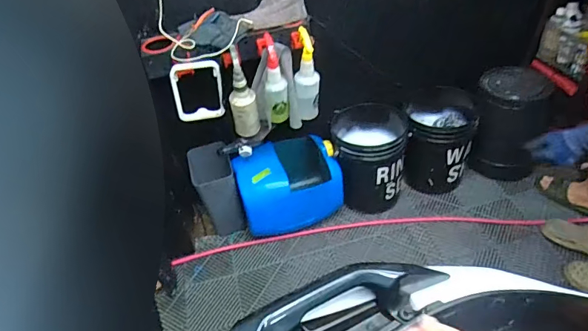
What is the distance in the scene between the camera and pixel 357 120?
1.764 m

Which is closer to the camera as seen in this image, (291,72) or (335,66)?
(291,72)

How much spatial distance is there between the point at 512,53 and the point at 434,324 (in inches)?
63.22

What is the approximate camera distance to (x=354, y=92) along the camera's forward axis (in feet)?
5.601

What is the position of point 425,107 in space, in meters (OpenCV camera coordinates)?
(0.557, -0.246, 1.770)

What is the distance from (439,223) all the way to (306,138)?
2.064ft

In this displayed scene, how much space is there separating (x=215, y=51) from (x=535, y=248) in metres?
1.331

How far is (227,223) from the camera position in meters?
1.660

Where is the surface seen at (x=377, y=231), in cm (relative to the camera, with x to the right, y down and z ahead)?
(33.6, 26.3, 168.4)

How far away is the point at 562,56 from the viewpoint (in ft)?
5.321

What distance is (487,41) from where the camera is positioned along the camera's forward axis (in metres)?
1.686

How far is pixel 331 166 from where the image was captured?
159.9cm

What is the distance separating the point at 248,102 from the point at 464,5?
96.3 centimetres

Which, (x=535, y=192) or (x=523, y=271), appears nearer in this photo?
(x=523, y=271)

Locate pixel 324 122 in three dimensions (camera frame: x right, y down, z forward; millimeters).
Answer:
(123, -176, 1700)

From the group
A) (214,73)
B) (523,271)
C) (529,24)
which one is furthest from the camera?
(529,24)

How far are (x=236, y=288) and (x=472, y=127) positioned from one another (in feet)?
3.504

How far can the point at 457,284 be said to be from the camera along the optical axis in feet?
2.229

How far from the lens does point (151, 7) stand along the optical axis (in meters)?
1.248

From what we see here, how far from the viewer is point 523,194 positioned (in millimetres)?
1741

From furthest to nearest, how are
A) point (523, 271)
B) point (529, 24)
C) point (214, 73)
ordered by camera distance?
point (529, 24), point (523, 271), point (214, 73)

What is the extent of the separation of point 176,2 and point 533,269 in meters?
1.485
